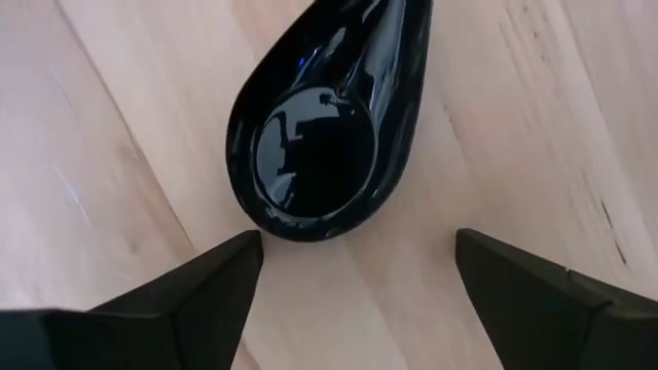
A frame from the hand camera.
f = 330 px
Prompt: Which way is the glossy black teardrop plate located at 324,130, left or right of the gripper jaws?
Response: left

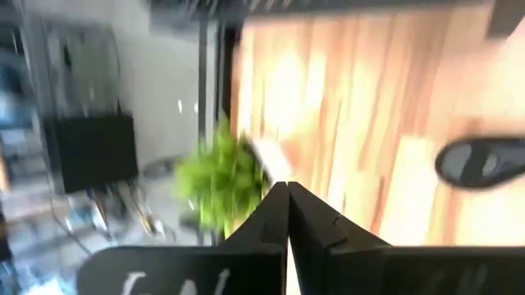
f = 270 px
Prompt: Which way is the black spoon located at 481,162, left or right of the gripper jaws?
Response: right

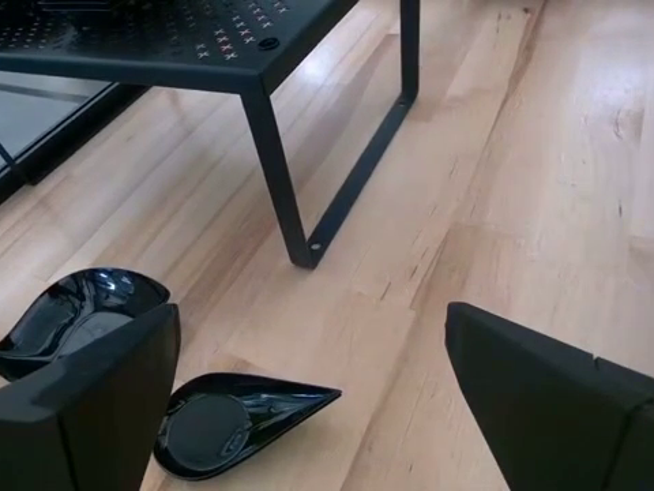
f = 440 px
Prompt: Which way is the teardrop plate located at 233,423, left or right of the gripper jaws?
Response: left

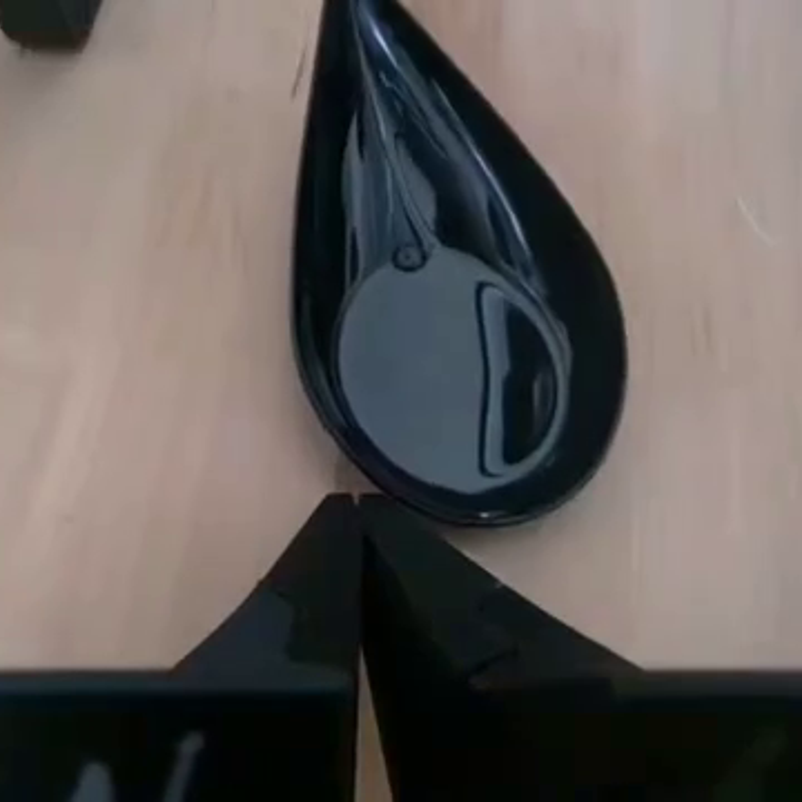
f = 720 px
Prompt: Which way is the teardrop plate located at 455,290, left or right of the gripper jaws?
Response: right

